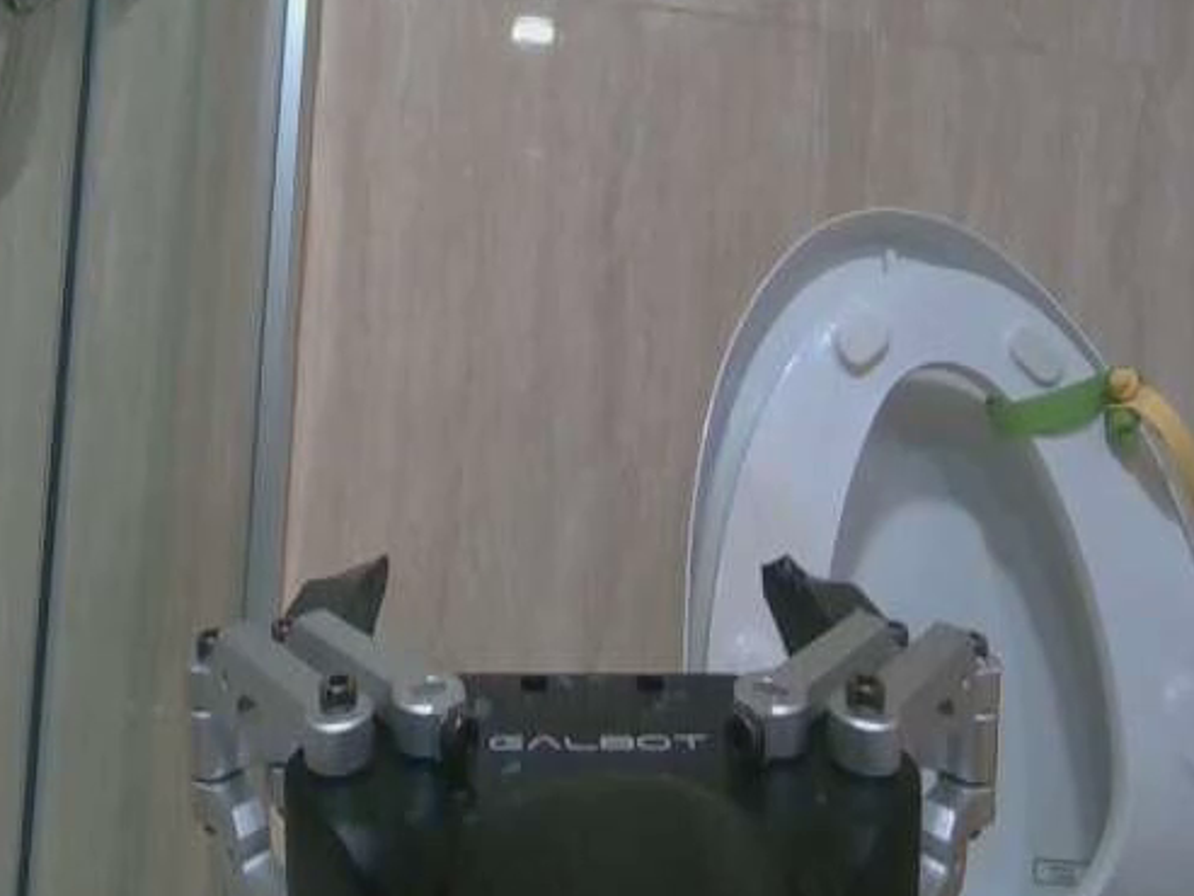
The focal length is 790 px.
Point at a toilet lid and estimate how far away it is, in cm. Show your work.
Pixel: (1059, 531)
Endpoints: (691, 558), (1192, 558)
Apparent size = 1192 − 691 = 501 px
True size ≈ 35.4 cm
Depth = focal length × true size / apparent size = 790 × 35.4 / 501 = 55.8 cm
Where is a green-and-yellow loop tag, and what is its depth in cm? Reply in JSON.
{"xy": [1112, 398], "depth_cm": 55.3}
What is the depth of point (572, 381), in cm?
89.7
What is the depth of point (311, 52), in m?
0.895
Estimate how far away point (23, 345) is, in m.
0.518
